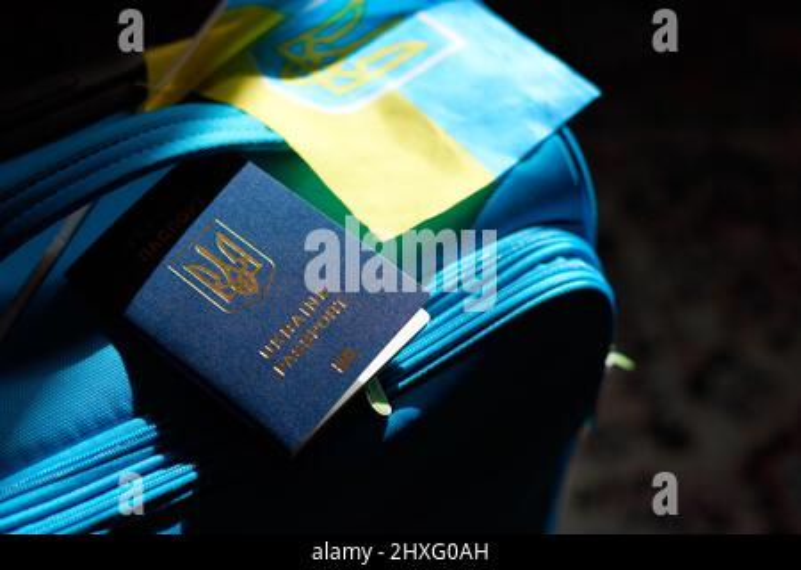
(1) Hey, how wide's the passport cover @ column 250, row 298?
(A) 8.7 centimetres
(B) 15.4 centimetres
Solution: A
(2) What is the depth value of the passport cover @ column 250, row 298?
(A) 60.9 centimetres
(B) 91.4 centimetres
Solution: A
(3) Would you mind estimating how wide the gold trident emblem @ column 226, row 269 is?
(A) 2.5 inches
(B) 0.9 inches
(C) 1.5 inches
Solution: B
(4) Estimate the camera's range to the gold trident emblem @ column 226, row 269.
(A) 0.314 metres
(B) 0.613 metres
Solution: B
